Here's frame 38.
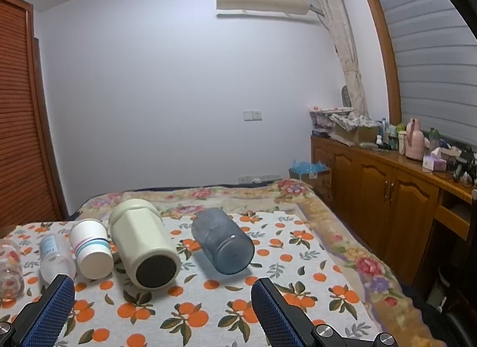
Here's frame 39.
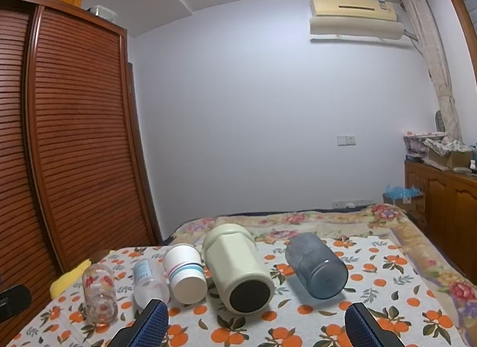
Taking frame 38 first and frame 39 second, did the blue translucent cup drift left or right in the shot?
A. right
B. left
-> A.
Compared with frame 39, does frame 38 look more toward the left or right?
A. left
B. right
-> B.
